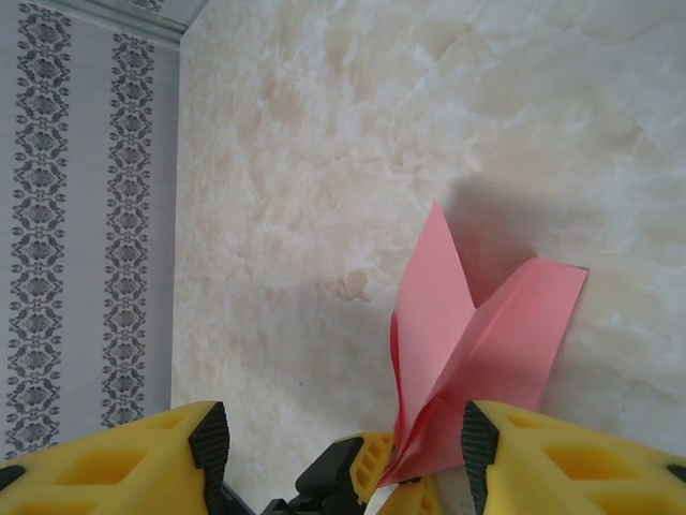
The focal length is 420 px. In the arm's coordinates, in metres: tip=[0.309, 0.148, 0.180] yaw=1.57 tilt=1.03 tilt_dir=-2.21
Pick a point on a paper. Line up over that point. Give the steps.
Paper: pixel (482, 334)
Where the gripper would land: (635, 354)
Offset right in the picture ~ -0.078 m
Offset up in the picture ~ 0.005 m
Picture right, in the arm's axes = (cos(yaw), sin(yaw)) = (cos(1.57), sin(1.57)) = (0.001, 1.000)
Picture up, in the arm's axes = (-sin(yaw), cos(yaw)) = (-1.000, 0.001)
Move = offset right * picture right + offset up * picture up = -0.078 * (0.001, 1.000) + 0.005 * (-1.000, 0.001) = (-0.005, -0.078) m
New position = tip + move = (0.309, 0.148) + (-0.005, -0.078) = (0.304, 0.070) m
Length of the move = sqrt((-0.005)**2 + (-0.078)**2) = 0.078 m
Already lined up (within 0.02 m)? 0.078 >= 0.02, so no
